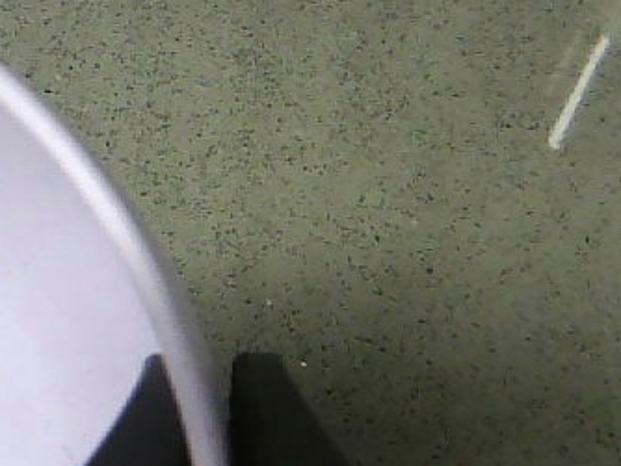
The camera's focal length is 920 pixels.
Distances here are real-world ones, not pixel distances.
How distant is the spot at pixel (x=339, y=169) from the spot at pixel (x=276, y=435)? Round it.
~35 cm

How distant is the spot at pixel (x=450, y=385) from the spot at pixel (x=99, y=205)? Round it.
~32 cm

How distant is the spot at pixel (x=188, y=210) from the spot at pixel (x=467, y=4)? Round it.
~19 cm

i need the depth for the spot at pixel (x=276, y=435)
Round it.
~9 cm

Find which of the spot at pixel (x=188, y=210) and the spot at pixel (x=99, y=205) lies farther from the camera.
the spot at pixel (x=188, y=210)

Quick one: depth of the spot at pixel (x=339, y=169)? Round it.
~45 cm

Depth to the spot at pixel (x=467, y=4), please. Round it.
~49 cm

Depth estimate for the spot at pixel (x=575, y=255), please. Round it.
~44 cm

